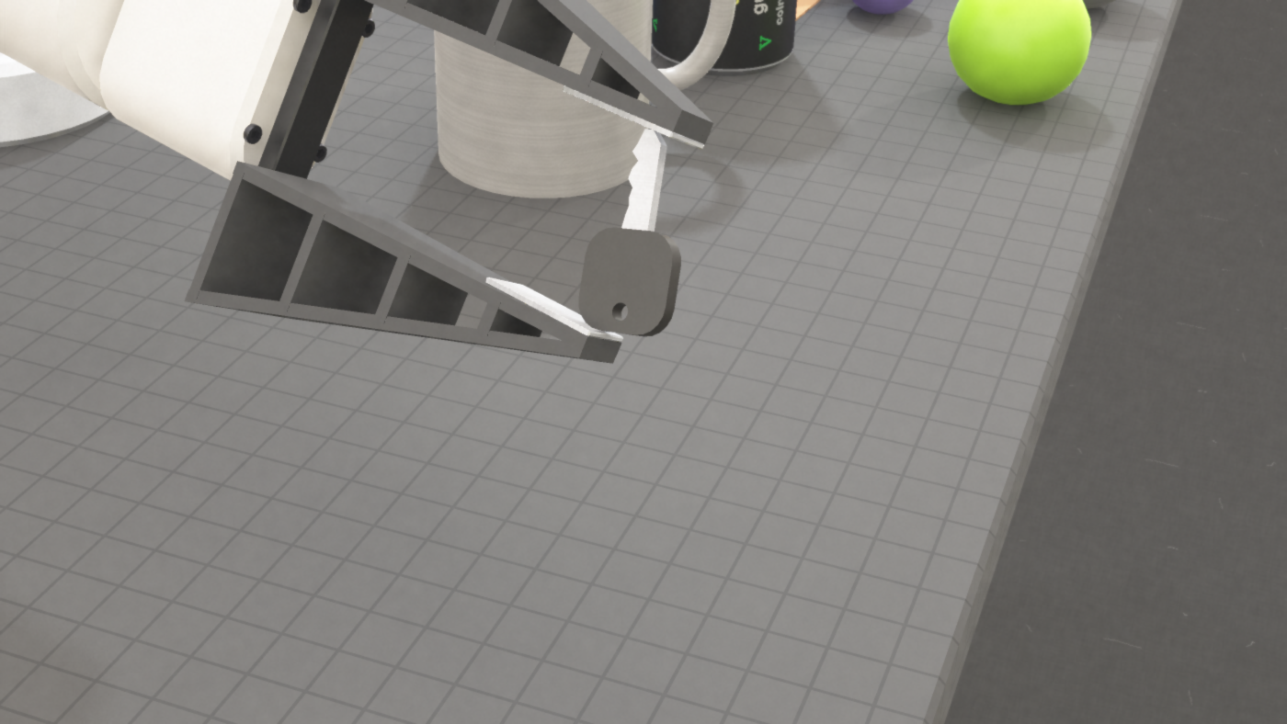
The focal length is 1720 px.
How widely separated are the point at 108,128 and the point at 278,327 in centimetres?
18.4

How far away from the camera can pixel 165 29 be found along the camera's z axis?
434 mm

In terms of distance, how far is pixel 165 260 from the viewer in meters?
0.615

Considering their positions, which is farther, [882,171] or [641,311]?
[882,171]

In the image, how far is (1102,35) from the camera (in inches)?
32.78

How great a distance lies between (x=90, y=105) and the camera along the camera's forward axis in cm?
70.3

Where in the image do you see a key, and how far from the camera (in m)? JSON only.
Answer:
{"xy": [633, 257], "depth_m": 0.368}

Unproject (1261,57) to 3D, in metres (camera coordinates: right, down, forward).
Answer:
(1.167, -0.575, 3.240)

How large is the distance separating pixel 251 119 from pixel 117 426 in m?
0.149

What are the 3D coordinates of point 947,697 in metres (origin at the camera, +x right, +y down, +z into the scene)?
(0.081, 0.089, 0.456)

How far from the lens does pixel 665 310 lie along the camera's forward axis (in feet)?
1.191

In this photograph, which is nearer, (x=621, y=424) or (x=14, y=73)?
(x=621, y=424)

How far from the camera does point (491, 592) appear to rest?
0.464 meters

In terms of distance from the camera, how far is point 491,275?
0.398 m

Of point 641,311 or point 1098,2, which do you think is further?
point 1098,2

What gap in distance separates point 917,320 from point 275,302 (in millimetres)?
263

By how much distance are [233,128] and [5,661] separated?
148mm

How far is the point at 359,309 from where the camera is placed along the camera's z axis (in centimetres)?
42.2
